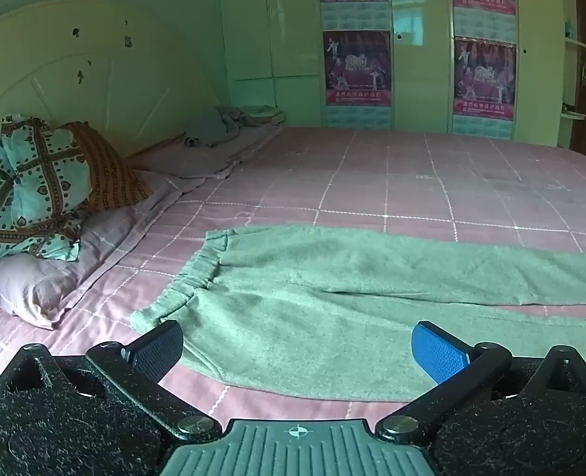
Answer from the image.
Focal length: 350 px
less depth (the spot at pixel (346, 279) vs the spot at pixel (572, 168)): The spot at pixel (346, 279)
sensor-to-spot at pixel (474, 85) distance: 1.74 meters
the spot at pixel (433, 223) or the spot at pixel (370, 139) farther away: The spot at pixel (370, 139)
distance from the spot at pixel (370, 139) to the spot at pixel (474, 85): 0.98 meters
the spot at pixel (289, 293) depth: 0.56 meters
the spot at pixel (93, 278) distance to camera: 0.64 meters
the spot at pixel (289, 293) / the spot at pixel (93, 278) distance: 0.42 meters
